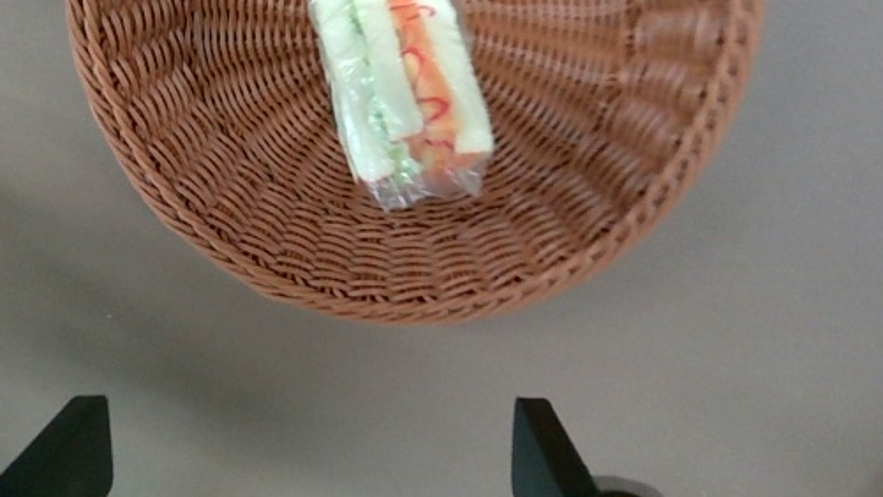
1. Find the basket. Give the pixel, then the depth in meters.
(205,163), 0.347 metres
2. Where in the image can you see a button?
not in this picture
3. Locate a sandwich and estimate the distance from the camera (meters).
(397,50), 0.246 metres
